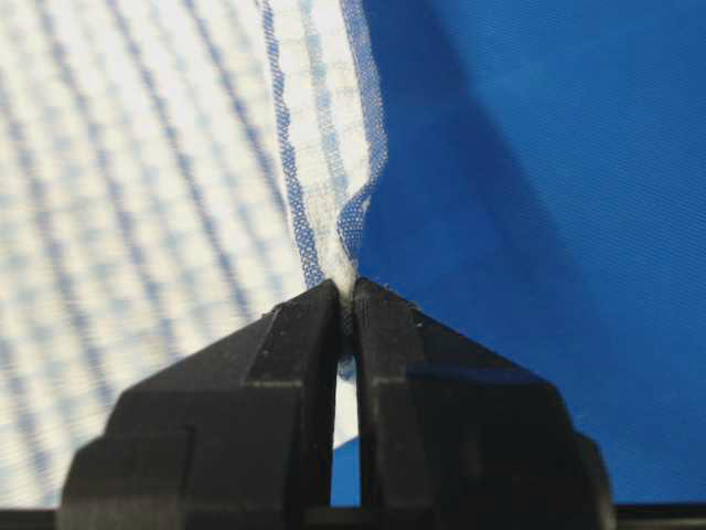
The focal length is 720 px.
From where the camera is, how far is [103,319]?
235mm

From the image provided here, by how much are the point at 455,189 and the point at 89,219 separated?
4.90 inches

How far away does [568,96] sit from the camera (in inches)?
9.63

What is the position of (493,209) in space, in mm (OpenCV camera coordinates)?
(47, -21, 233)

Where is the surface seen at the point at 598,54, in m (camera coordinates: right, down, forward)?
(0.087, -0.077, 0.249)

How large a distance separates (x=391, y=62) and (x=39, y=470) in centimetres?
17.8

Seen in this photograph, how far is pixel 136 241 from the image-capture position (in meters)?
0.242

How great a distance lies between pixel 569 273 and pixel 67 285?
0.163 meters

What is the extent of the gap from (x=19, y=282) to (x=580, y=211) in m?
0.186

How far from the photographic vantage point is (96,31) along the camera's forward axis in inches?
10.66

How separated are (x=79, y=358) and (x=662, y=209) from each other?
0.631ft

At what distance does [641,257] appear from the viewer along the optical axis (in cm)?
22.3

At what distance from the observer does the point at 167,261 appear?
240mm

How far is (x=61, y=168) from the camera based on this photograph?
25.3 cm

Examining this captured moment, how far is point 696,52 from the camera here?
9.65 inches

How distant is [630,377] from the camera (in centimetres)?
21.1

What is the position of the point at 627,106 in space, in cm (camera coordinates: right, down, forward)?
(9.4, -5.7, 24.1)
